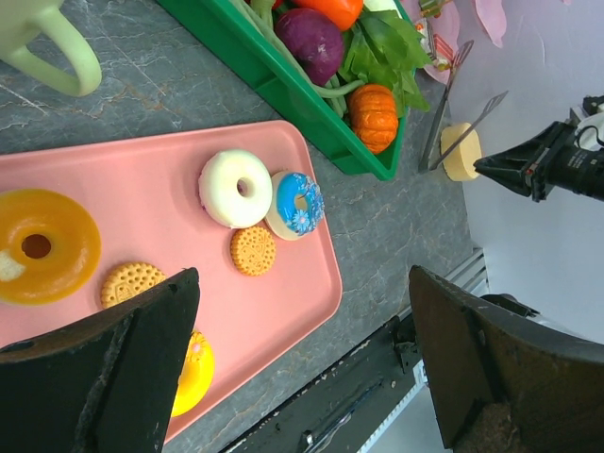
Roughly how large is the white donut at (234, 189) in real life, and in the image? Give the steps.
Real span ≈ 6.7 cm
Edges: (236, 149), (236, 228)
Span in the image = 228 - 149 = 79 px
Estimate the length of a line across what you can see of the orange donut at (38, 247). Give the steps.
Real span ≈ 6.4 cm
Edges: (50, 191), (50, 301)
Span in the image = 301 - 191 = 110 px
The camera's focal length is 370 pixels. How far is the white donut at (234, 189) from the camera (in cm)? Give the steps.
Depth = focal length * real span / span in the image = 370 * 6.7 / 79 = 31.4 cm
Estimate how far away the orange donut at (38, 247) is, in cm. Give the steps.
Depth = focal length * real span / span in the image = 370 * 6.4 / 110 = 21.5 cm
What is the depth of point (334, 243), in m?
0.450
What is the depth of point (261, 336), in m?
0.355
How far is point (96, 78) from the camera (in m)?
0.193
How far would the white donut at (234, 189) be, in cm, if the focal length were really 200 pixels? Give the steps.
Depth = focal length * real span / span in the image = 200 * 6.7 / 79 = 17.0 cm
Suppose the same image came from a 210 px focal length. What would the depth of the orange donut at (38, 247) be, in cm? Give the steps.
Depth = focal length * real span / span in the image = 210 * 6.4 / 110 = 12.2 cm
